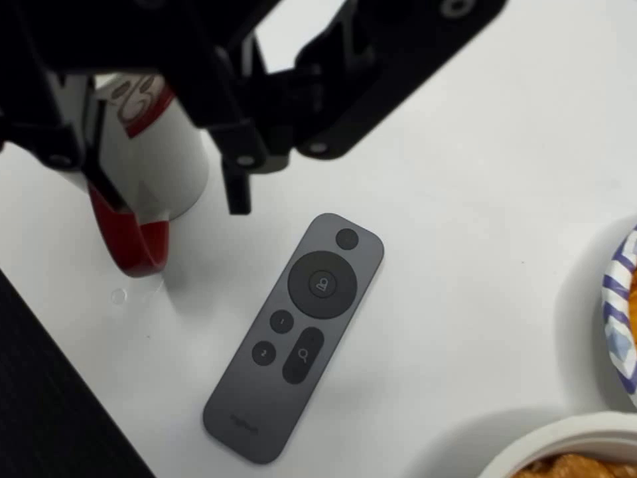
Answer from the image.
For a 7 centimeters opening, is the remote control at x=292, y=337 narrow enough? yes
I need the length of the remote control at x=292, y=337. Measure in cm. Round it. about 15 centimeters
